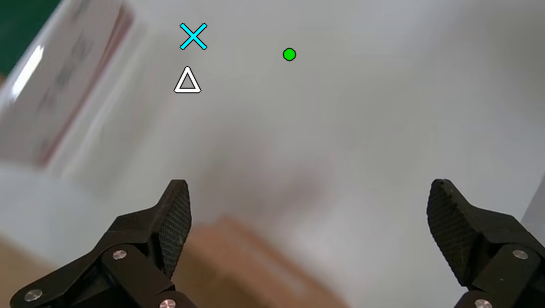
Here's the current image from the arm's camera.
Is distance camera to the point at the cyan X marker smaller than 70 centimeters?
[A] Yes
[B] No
A
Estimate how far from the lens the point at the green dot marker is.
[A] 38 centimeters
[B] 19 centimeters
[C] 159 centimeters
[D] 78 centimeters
A
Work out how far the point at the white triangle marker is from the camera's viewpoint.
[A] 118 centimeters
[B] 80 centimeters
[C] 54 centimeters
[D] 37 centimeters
D
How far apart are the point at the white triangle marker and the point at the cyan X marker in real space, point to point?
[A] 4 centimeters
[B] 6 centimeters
A
